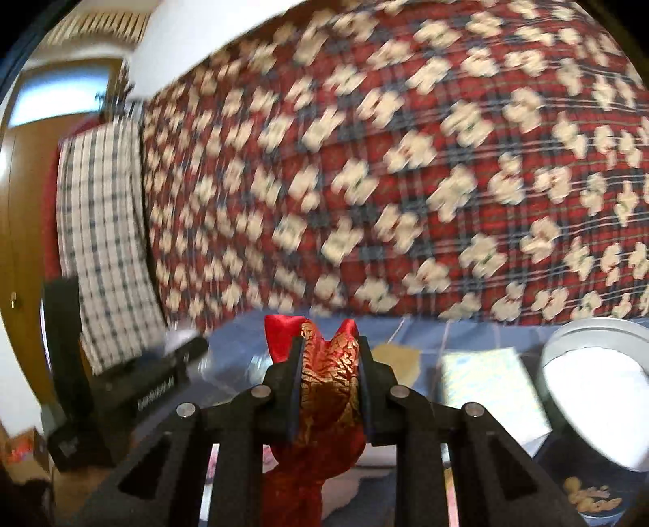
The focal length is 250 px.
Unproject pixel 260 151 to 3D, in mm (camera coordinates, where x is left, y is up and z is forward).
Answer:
(135, 259, 443)

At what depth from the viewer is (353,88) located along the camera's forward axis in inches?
13.47

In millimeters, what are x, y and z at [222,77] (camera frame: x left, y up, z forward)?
(261, 505, 427)

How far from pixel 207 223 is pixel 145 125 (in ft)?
1.90

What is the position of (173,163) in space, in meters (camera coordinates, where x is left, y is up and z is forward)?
(0.469, 0.353, 0.593)

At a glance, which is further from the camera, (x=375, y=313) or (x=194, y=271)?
(x=194, y=271)

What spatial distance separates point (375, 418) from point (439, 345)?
32.1 centimetres

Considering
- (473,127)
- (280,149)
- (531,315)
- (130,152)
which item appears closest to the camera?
(473,127)

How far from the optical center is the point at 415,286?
405 mm

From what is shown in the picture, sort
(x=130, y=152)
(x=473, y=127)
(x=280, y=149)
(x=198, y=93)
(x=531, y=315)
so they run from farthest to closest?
(x=130, y=152) > (x=198, y=93) > (x=280, y=149) > (x=531, y=315) > (x=473, y=127)

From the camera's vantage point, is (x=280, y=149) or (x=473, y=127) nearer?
(x=473, y=127)

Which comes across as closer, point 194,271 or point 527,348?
point 527,348

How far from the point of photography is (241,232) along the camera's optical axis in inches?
20.90

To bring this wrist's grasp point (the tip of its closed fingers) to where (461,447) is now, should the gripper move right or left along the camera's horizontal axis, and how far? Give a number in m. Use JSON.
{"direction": "right", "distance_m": 0.041}

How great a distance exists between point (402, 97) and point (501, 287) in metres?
0.35

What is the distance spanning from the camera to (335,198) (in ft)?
1.34

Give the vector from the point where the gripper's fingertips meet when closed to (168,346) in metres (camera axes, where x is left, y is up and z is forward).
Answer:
(0.163, -0.032, 0.080)

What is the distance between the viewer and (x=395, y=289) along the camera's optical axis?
16.72 inches

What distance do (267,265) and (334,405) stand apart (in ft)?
1.57

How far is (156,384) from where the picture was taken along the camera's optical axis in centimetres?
11.4

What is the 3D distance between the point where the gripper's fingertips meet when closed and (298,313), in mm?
438

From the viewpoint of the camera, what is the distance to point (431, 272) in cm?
38.4

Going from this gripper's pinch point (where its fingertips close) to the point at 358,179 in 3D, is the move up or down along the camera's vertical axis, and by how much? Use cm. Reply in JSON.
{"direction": "up", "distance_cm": 19.8}

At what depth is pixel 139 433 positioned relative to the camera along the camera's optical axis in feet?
0.67

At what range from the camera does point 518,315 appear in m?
0.34

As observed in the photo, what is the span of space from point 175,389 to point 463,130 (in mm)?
443

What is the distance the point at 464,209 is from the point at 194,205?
0.64 meters
